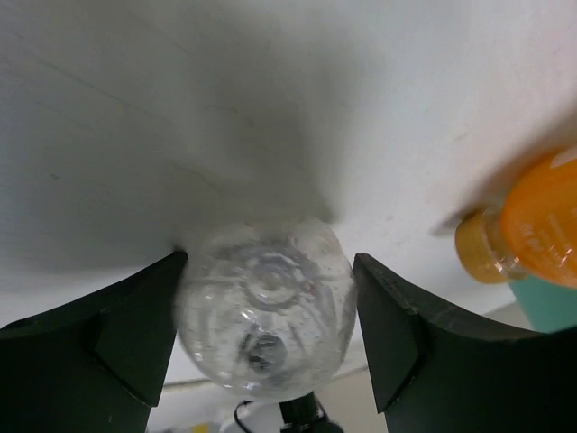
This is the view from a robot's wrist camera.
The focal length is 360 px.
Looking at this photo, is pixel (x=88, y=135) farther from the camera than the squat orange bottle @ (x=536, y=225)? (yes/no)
No
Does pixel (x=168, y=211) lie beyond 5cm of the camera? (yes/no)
Yes
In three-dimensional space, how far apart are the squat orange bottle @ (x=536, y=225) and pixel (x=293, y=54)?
13.0cm
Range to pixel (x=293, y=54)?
8.2cm
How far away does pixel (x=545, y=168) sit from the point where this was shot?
15.0cm
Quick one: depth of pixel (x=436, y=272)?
28.9cm
